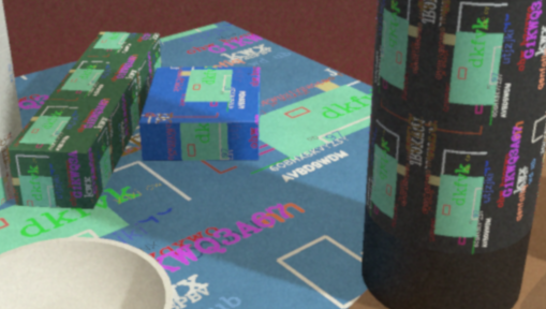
Operator: 70 centimeters — is the box at pixel (202, 115) closer than that to the camera?
Robot: Yes.
Operator: I'd like the distance from the camera to pixel (369, 53). Tell me briefly.
Robot: About 277.8 centimeters from the camera.
Operator: I want to know how far pixel (132, 129) is from the camera. Answer in a sentence.
Robot: I'd estimate 51.7 centimeters.
Operator: Find the depth of pixel (83, 123). Answer in a sentence.
Robot: Pixel (83, 123) sits about 45.4 centimeters away.
Operator: Nearer to camera: pixel (478, 118), or pixel (17, 56)? Answer in a sentence.
Robot: Pixel (478, 118) is the nearer one.
Operator: What's the depth of pixel (461, 84) in this frame? Answer in a sentence.
Robot: Its depth is about 30.3 centimeters.
Operator: How far is pixel (500, 71) from me, looking through this camera? Tell me briefly.
Robot: Roughly 29.9 centimeters from the viewpoint.
Operator: What's the straight distance from the box at pixel (202, 115) over to pixel (83, 123)? Tell me briefly.
Robot: Somewhere around 7.2 centimeters.
